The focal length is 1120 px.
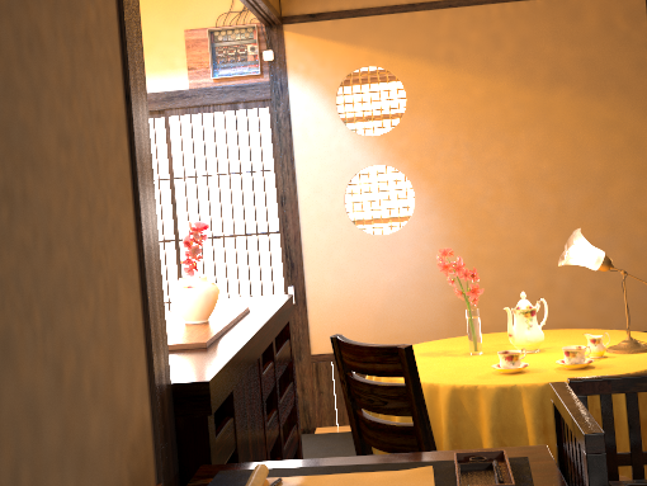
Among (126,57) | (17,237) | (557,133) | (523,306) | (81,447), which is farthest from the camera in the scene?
(557,133)

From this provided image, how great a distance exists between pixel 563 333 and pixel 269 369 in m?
1.55

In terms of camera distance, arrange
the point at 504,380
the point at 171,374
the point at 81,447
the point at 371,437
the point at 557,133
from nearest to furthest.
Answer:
1. the point at 81,447
2. the point at 171,374
3. the point at 371,437
4. the point at 504,380
5. the point at 557,133

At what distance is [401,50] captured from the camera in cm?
669

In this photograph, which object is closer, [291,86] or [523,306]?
[523,306]

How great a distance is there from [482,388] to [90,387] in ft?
6.83

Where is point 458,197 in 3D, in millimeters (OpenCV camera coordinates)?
(804, -274, 6724)

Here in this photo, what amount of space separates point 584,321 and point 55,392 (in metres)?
5.02

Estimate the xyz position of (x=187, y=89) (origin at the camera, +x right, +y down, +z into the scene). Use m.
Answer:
(-0.83, -0.94, 6.80)

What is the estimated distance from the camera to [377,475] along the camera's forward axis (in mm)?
2691

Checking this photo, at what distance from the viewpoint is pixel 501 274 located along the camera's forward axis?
6731 millimetres

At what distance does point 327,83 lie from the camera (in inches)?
265

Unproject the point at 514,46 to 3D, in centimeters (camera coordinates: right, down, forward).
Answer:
(113, -117, 664)

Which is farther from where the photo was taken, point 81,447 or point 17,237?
point 81,447

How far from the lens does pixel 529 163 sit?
21.9 feet

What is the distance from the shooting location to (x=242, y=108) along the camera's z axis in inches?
268

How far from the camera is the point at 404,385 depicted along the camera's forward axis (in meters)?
3.53

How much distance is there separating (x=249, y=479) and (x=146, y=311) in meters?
0.52

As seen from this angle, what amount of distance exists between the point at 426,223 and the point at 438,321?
586mm

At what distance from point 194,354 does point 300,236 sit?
3285 mm

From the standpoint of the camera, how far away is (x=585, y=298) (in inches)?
264

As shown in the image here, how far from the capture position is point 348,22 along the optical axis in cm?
671

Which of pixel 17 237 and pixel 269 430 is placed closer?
pixel 17 237
